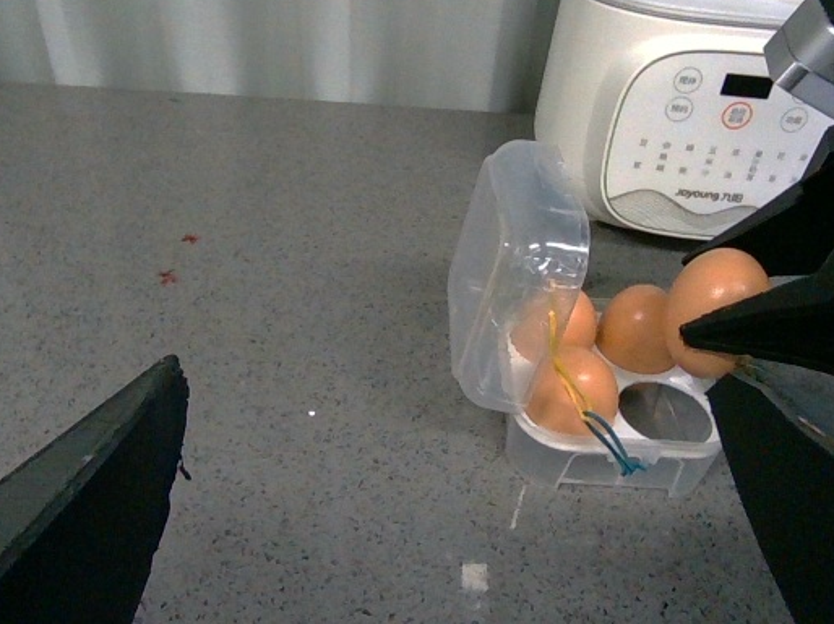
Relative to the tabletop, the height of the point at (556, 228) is 14.0 centimetres.
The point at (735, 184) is 6.4 centimetres above the tabletop.
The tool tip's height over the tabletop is 17.2 centimetres.
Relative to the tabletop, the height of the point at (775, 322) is 11.8 centimetres.
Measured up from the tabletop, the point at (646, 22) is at 15.9 centimetres.
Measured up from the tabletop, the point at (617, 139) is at 8.7 centimetres.
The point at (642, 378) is 3.9 centimetres above the tabletop.
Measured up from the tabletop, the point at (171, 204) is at 0.0 centimetres.
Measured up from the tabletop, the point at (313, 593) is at 0.0 centimetres.
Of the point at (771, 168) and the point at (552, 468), the point at (552, 468) is lower.
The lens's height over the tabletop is 24.3 centimetres.
